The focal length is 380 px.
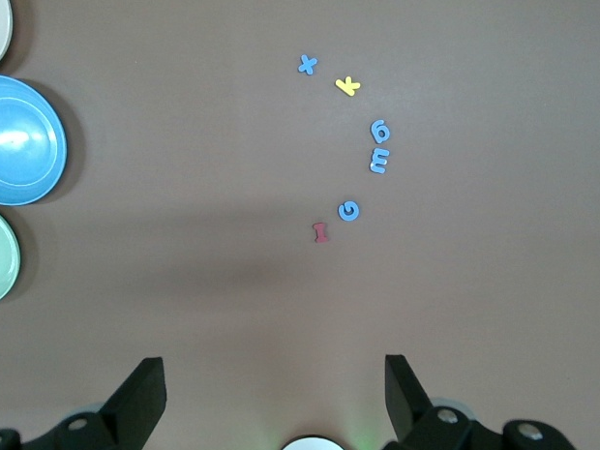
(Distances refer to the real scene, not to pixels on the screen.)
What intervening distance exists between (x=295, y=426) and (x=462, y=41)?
709 mm

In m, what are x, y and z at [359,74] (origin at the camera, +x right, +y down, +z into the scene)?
(0.090, -0.229, 0.566)

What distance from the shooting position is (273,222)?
0.616 m

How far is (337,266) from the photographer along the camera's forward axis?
2.062ft

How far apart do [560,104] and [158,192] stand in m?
0.644

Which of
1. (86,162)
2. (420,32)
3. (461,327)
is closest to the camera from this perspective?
(420,32)

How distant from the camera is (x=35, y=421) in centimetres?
70.8

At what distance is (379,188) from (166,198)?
346 millimetres

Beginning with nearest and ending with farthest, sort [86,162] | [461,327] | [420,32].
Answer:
[420,32]
[86,162]
[461,327]

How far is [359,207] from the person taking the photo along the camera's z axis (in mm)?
607

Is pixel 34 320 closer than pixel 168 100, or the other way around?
pixel 168 100

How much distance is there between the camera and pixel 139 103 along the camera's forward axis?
0.583 m

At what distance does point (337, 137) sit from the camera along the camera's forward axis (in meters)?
0.586

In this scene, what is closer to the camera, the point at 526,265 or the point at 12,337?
the point at 526,265

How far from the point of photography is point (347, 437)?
2.282 ft

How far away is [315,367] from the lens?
0.667 meters

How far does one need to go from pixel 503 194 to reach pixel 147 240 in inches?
23.16

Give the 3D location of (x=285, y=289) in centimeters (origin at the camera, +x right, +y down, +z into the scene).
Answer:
(-2.6, 11.1, 63.9)

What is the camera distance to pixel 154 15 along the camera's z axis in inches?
21.91

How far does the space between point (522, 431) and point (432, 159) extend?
0.540 metres

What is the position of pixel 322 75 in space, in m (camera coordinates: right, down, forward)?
(0.034, -0.226, 0.568)

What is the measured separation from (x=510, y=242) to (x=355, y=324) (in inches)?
11.43

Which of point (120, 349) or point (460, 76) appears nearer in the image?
point (460, 76)
